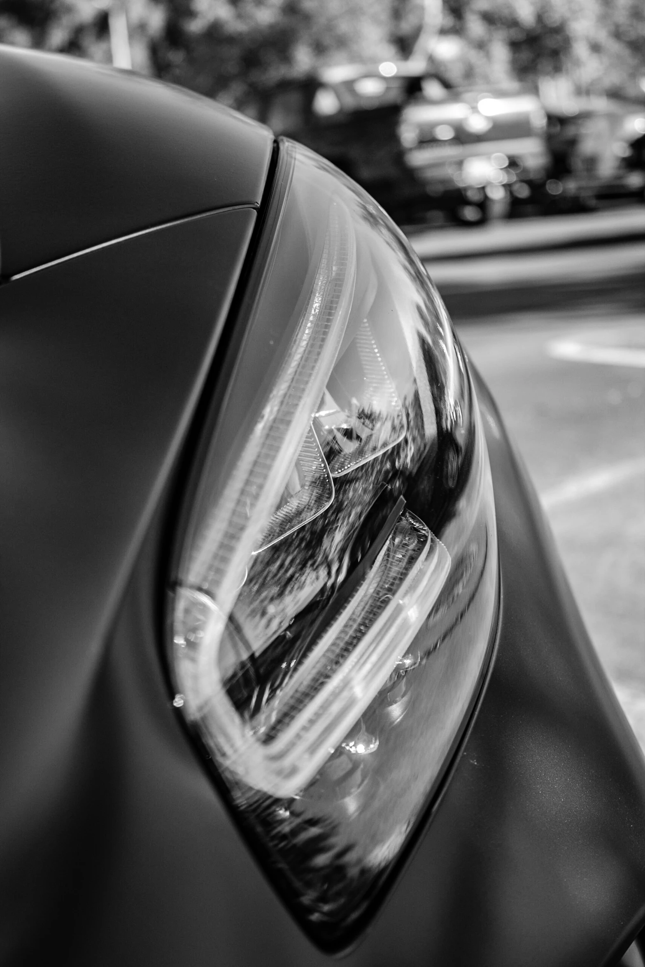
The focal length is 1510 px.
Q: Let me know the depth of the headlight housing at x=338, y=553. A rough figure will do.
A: 1.03 meters or so.
